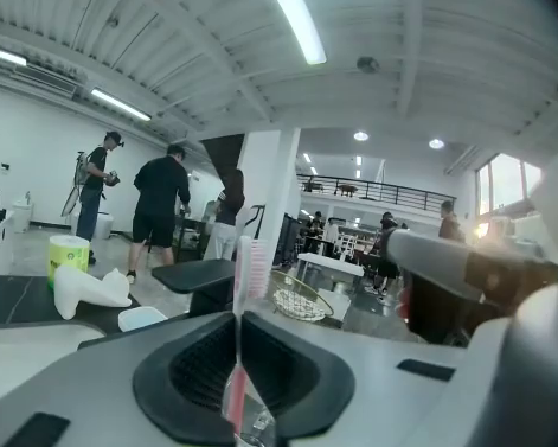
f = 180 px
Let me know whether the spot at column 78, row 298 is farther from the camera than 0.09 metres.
yes
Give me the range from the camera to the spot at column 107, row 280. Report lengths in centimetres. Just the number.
26.0
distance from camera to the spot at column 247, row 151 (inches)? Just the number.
119.2
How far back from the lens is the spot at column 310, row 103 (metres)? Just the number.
2.371
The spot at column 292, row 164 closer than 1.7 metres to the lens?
no
